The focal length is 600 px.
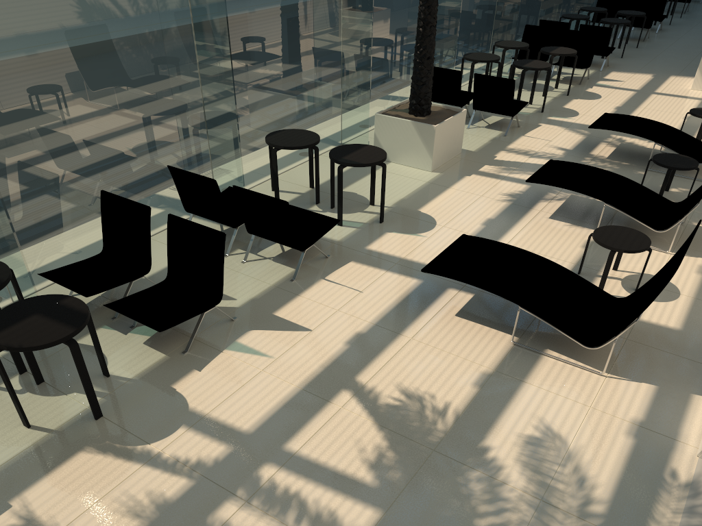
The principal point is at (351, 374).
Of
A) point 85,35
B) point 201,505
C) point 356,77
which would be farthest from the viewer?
point 356,77

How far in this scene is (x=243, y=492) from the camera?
4068 mm

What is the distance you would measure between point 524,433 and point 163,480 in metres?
2.66

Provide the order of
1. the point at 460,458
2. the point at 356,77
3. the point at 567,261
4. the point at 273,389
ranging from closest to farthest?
the point at 460,458, the point at 273,389, the point at 567,261, the point at 356,77

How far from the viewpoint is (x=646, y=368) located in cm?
518

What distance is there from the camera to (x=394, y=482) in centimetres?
416

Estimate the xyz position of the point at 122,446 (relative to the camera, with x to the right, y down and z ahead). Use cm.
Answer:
(-168, 53, 439)

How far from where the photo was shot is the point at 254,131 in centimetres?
777

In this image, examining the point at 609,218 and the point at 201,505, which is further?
the point at 609,218

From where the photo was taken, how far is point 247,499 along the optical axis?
13.2 feet

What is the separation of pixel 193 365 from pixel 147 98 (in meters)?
3.14

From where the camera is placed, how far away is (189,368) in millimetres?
5094

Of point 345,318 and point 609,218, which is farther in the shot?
point 609,218

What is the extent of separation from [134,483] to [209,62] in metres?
4.82

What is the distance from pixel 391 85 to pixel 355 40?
5.78ft

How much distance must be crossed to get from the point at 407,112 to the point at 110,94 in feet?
14.7

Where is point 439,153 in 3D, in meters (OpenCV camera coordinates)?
(1.29, -3.21, 8.66)

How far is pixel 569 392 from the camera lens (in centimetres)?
493

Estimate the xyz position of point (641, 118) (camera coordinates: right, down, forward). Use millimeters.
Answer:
(4508, -3968, 9281)

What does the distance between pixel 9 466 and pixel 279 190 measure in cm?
519

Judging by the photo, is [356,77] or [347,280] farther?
[356,77]

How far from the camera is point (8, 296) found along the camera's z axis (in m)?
5.78

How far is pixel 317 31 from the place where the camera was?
319 inches
